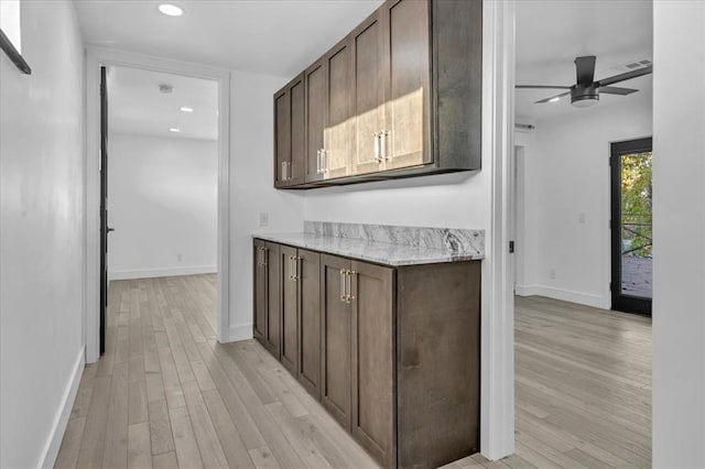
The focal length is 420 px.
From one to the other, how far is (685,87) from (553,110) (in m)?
4.83

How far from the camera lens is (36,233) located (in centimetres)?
161

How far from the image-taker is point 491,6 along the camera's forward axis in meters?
1.89

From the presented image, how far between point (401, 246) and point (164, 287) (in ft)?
15.6

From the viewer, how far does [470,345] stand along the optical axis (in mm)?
1925

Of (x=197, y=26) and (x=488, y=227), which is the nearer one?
(x=488, y=227)

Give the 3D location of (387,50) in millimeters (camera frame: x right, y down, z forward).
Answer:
(180, -956, 2160)

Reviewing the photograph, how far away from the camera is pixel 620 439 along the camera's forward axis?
6.75 feet

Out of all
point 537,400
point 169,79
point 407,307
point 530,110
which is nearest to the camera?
point 407,307

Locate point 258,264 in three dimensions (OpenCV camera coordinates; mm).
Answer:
(-805, 259, 3562)

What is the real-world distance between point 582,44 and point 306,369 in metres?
3.18

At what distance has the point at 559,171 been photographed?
5527 millimetres

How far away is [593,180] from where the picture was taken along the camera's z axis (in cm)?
516

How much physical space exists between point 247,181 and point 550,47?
2743 millimetres

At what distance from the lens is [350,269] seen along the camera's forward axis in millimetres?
2027

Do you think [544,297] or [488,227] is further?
[544,297]

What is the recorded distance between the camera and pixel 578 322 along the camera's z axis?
438 centimetres

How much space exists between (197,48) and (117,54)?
0.65 metres

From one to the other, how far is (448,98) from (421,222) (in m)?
0.82

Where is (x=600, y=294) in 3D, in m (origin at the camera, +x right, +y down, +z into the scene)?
(3.02, 0.73, 5.08)

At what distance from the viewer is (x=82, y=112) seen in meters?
3.05

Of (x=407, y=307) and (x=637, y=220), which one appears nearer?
(x=407, y=307)

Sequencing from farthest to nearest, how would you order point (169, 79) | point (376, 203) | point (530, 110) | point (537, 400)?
point (530, 110), point (169, 79), point (376, 203), point (537, 400)
